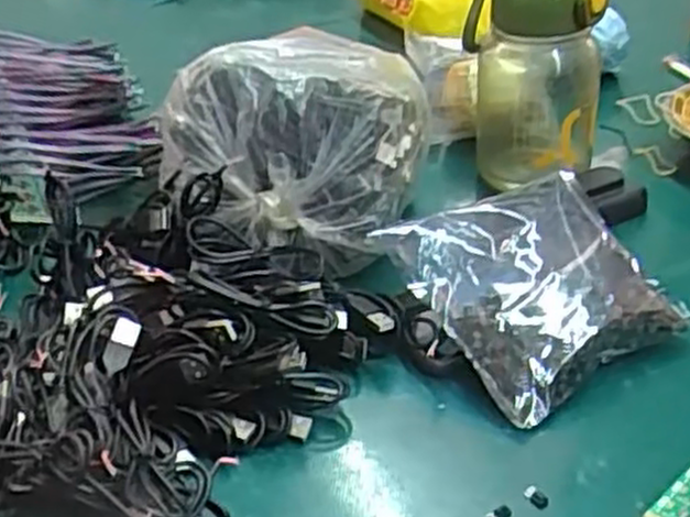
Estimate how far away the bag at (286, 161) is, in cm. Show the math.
Edges: (162, 147), (426, 147)
Actual span ~ 17.3 cm
Span in pixels = 426 - 162 = 264 px
Focal length ~ 870 px
Depth = focal length * actual span / span in pixels = 870 * 17.3 / 264 = 57.0 cm
